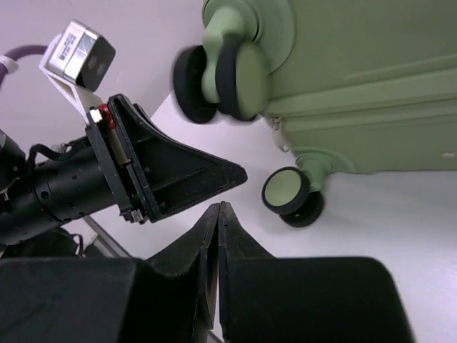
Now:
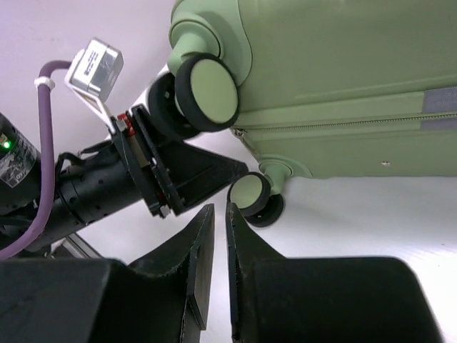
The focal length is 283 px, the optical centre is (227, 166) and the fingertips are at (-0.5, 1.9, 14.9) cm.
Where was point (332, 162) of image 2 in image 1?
[381, 154]
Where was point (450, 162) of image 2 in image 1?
out of view
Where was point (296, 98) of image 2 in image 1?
[346, 78]
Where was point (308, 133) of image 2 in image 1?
[356, 119]
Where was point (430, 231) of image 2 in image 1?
out of view
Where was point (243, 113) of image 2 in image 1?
[280, 99]
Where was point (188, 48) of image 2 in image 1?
[224, 25]
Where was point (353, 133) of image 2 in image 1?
[410, 119]
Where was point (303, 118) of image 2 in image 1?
[351, 102]
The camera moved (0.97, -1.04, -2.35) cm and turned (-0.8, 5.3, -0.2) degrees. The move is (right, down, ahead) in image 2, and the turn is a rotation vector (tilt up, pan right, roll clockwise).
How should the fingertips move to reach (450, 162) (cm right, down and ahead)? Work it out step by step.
In image 1: out of view, so can't triangulate
Estimated depth ≈ 27.1 cm
Right of the camera ≈ 21.8 cm
Down from the camera ≈ -0.3 cm
From the fingertips = (right, down, depth) - fingertips = (21.8, -0.3, 27.1) - (-0.5, 1.9, 14.9) = (22.3, -2.2, 12.2) cm
Between the fingers? no
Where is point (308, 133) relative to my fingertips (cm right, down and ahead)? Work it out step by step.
In image 1: (356, 119)
Lens distortion: small
With the camera's turn undone = (356, 119) rotated by (0.8, -5.3, 0.2) degrees = (326, 117)
Shift in x = 326 - 308 = 18 px
Pixels from centre = 326 - 227 = 99 px
Depth = (focal length × move right - pixels from centre × move ahead) / shift = (283 × 0.97 - 99 × (-2.35)) / 18 = (274.51 - (-232.65)) / 18 = 507.16 / 18 = 28.2 cm
Right of the camera = (x - centre x) × depth / focal length = (308 - 227) × 28.2 / 283 = 8.1 cm
Down from the camera = (y - centre y) × depth / focal length = (133 - 166) × 28.2 / 283 = -3.3 cm
From the fingertips = (right, down, depth) - fingertips = (8.1, -3.3, 28.2) - (-0.5, 1.9, 14.9) = (8.6, -5.2, 13.3) cm
Between the fingers? no
